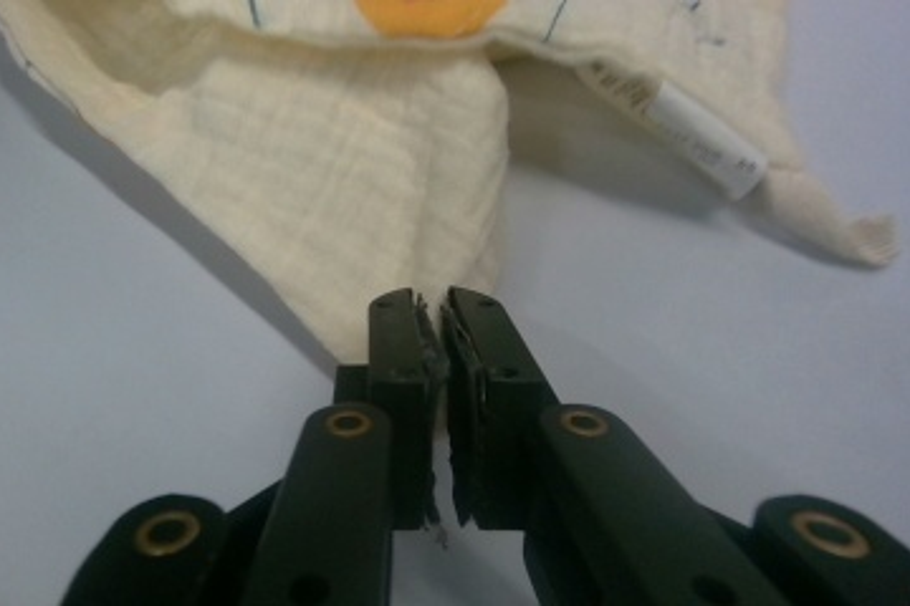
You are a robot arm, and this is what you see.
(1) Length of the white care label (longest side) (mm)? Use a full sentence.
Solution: In the real world, the longest dimension of the white care label is about 44 mm.
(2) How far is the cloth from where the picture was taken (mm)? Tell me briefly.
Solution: The depth of the cloth is 145 mm.
